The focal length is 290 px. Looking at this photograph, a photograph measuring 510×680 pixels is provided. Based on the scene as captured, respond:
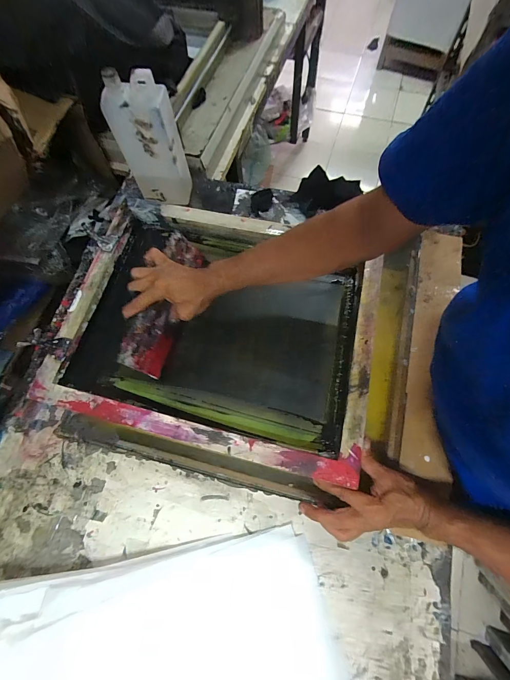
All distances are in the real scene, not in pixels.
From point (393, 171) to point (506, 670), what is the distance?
1.432 metres

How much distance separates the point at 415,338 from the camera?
1.669 ft

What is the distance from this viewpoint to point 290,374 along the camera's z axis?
1.616 ft

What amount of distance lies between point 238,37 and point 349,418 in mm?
975

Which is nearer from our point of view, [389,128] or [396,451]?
[396,451]

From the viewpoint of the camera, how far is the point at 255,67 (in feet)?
2.697

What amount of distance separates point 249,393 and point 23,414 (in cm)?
37.1

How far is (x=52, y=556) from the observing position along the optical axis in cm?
41.9

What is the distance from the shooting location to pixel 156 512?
0.436m

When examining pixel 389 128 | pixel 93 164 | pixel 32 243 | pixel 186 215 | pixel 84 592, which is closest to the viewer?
pixel 84 592

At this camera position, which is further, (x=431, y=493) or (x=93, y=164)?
(x=93, y=164)

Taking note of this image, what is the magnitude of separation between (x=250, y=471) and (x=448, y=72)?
5.497ft

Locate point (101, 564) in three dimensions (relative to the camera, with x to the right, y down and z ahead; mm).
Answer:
(-215, 315, 412)

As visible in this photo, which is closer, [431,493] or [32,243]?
[431,493]

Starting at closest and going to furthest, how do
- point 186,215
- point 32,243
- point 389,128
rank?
point 186,215 < point 32,243 < point 389,128

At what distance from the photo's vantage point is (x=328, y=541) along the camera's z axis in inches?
16.47

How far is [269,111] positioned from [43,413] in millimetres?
1541

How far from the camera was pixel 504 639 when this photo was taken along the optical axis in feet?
2.978

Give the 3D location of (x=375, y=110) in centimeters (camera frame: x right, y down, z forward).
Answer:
(76.3, -145.3, 185.9)

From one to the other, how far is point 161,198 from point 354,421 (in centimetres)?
55.7

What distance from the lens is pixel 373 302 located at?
477mm

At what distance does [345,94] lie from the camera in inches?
85.61

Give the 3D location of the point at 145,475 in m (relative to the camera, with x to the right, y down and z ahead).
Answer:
(-0.169, 0.208, 0.454)
